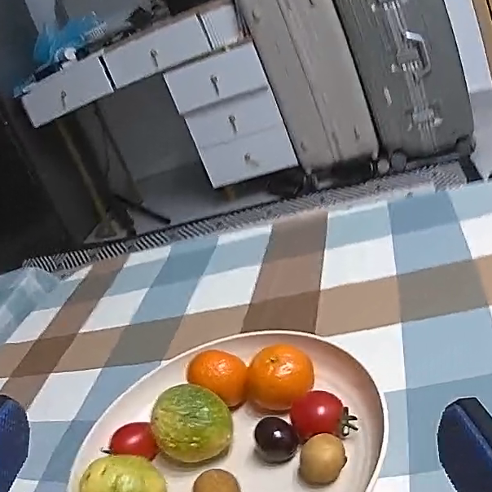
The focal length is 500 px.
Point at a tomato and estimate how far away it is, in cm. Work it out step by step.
Pixel: (316, 413)
Edges: (295, 431), (343, 405)
Apparent span = √((343 − 295)² + (431 − 405)²) = 55 px
Actual span ≈ 3.0 cm
Depth = focal length × actual span ÷ apparent span = 500 × 3.0 ÷ 55 = 27.3 cm
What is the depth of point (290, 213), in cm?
172.3
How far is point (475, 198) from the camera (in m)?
0.452
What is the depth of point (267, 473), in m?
0.273
